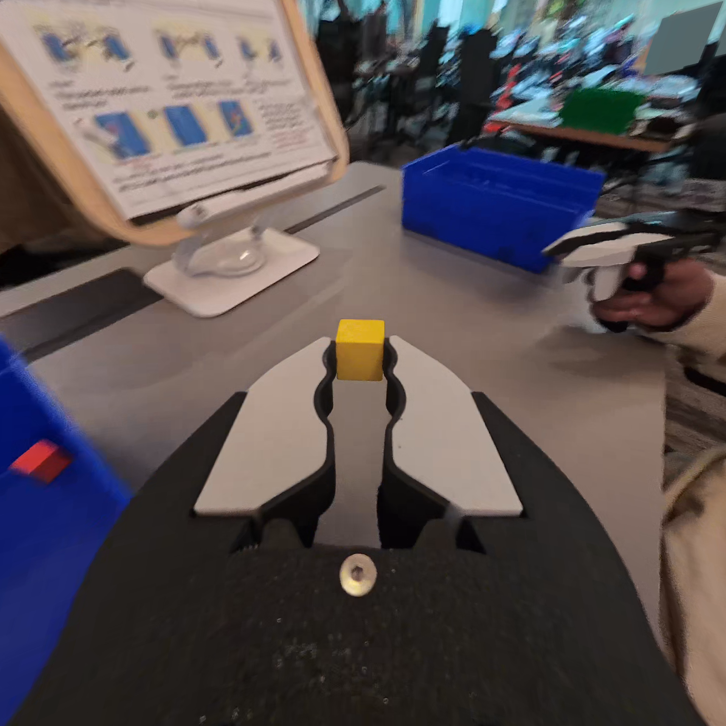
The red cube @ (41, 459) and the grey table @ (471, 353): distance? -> 408 millimeters
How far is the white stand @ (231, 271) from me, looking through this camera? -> 451 millimeters
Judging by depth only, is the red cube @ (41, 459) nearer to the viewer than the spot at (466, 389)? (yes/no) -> No
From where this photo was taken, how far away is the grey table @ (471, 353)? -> 363 millimeters
